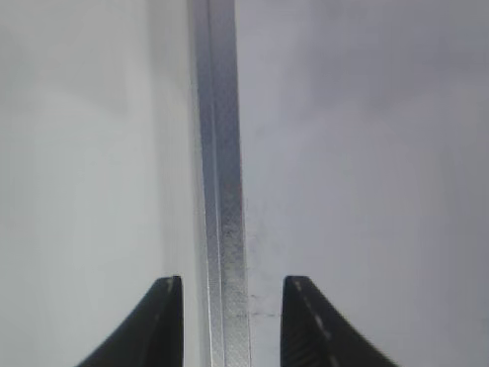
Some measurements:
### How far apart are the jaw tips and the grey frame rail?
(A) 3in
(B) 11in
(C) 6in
(A)

